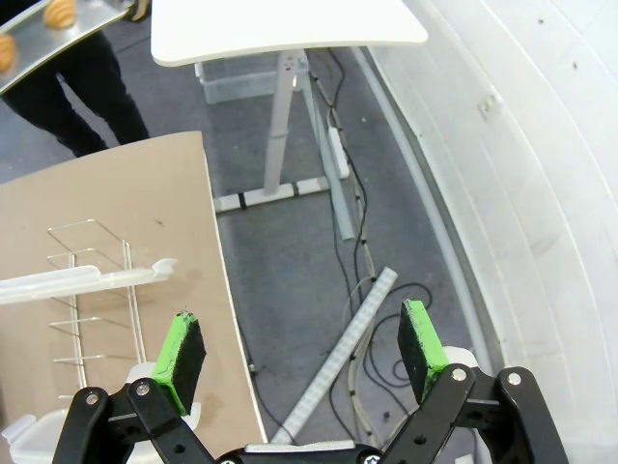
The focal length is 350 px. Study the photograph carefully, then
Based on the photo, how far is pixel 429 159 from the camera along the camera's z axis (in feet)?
5.072

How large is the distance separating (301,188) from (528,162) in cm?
89.7

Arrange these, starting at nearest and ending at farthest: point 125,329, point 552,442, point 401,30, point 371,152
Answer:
1. point 552,442
2. point 125,329
3. point 401,30
4. point 371,152

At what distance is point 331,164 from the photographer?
4.980ft

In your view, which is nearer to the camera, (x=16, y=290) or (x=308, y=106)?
(x=16, y=290)

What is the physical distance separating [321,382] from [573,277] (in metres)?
0.943

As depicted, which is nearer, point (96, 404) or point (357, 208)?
point (96, 404)

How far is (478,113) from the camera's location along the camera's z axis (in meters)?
1.153

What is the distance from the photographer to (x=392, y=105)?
1.692m

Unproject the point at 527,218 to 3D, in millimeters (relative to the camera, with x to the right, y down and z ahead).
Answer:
(743, -68, 1036)

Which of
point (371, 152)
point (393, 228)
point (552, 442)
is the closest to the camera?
point (552, 442)

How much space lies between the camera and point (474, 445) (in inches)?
46.03

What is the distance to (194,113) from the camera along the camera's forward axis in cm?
154.2

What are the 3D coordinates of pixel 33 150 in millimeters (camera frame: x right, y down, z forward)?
(-1388, -445, 1336)

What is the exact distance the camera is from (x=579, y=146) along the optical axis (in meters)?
0.764

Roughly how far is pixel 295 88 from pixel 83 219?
1483 millimetres

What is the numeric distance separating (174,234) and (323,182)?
43.54 inches

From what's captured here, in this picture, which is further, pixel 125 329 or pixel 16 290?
pixel 125 329

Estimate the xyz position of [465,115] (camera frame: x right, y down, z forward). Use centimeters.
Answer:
(61.1, -48.1, 122.2)

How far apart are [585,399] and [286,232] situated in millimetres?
1306

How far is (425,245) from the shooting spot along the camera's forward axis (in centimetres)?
146.0

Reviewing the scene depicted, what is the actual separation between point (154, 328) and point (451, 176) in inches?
53.20

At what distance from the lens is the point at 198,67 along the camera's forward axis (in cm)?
150.8
